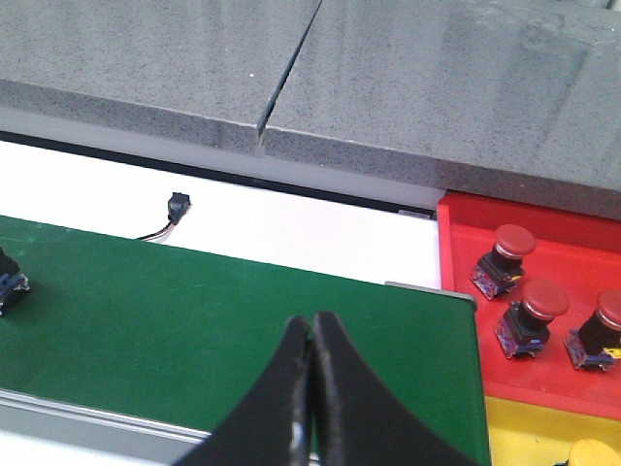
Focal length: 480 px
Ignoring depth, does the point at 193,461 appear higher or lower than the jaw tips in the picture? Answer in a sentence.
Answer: In the picture, the point at 193,461 appears lower than the jaw tips.
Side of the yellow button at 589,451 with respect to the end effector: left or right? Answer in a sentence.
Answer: Relative to my fingers, the yellow button at 589,451 is on my right.
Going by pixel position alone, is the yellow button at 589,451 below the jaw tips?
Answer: Yes.
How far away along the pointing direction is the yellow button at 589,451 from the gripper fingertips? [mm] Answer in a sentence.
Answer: The fingertips would draw level with the yellow button at 589,451 after a forward move of 146 mm.
